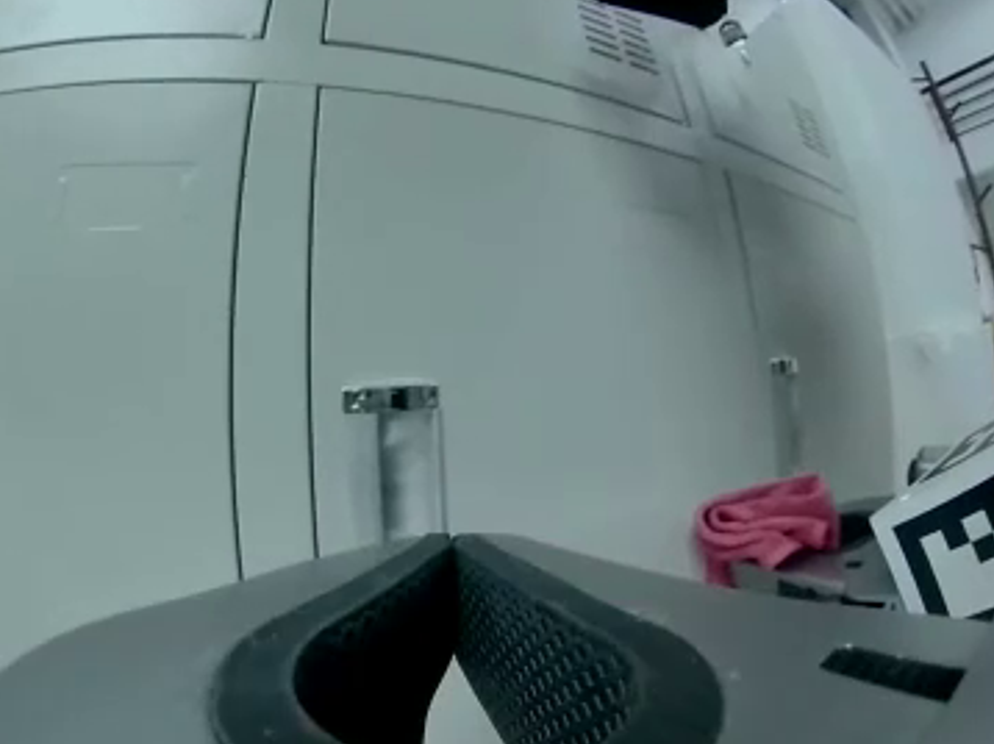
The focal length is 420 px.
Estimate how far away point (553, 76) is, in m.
0.236
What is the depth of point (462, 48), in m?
0.217
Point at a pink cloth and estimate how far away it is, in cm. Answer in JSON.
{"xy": [723, 528], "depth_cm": 20.3}
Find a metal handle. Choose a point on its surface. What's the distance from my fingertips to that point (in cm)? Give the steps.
Where the fingertips would meet: at (469, 524), depth ≈ 11.0 cm
Metal handle: at (403, 459), depth ≈ 16.8 cm
Forward = object depth - fingertip depth = 16.8 - 11.0 = 5.8 cm
Right of the fingertips ≈ -2.3 cm
Down from the fingertips ≈ -0.1 cm
Straight-line distance = √(forward² + right² + down²) = √(5.8² + (-2.3)² + (-0.1)²) = 6.2 cm
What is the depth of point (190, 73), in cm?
16.5
